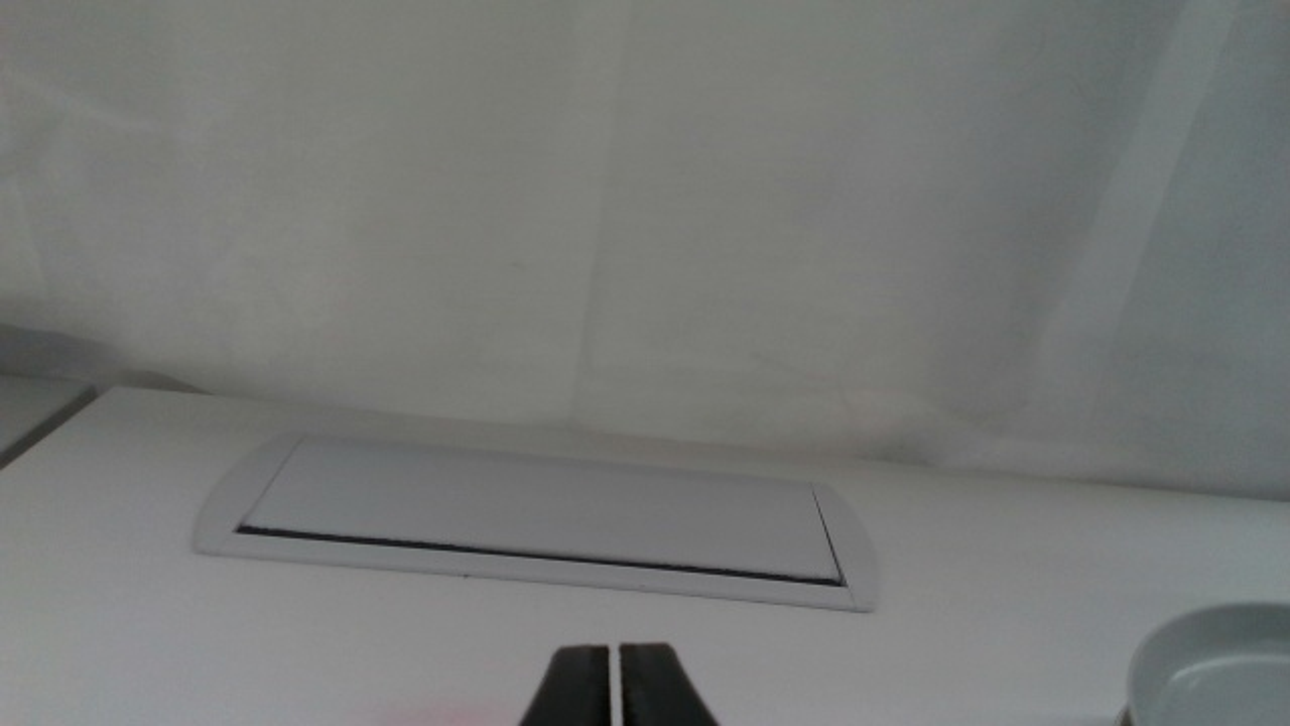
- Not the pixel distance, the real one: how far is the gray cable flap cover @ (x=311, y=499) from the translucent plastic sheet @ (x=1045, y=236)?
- 17.3 inches.
